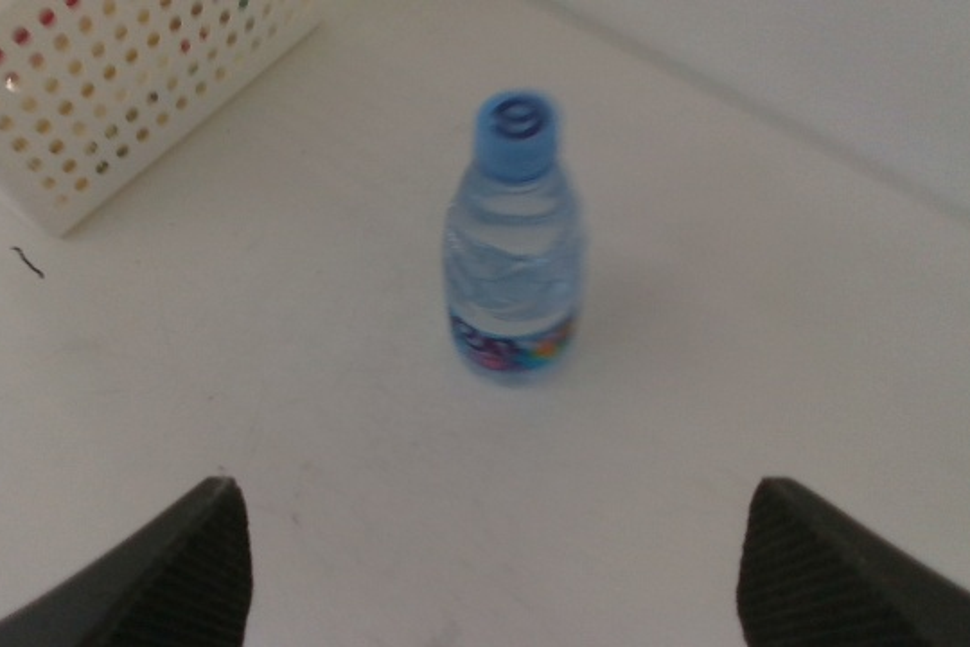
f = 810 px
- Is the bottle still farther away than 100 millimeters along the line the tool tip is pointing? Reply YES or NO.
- YES
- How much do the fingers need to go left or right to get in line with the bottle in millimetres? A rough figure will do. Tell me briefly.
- For the bottle: 16 millimeters right.
